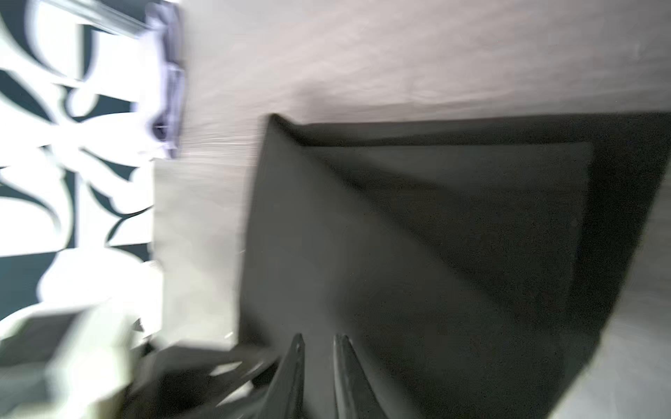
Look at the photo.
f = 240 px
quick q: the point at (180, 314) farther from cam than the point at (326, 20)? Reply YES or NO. YES
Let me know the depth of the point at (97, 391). approx. 4.1 inches
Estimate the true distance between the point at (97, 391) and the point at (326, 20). approx. 9.9 inches
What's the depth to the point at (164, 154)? approx. 17.6 inches
